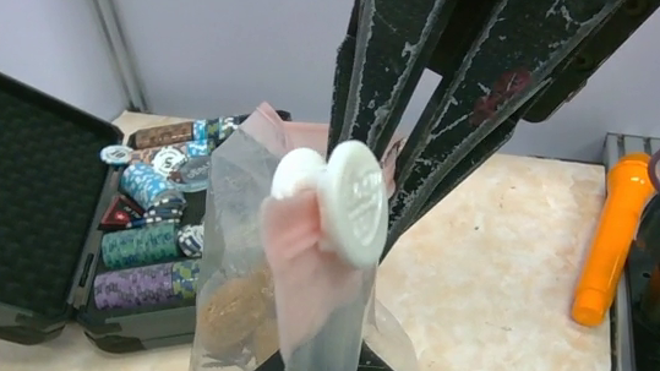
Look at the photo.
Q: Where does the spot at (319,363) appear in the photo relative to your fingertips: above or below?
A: below
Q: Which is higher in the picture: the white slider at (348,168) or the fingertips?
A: the white slider at (348,168)
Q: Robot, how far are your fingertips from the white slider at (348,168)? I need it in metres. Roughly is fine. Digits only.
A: 0.08
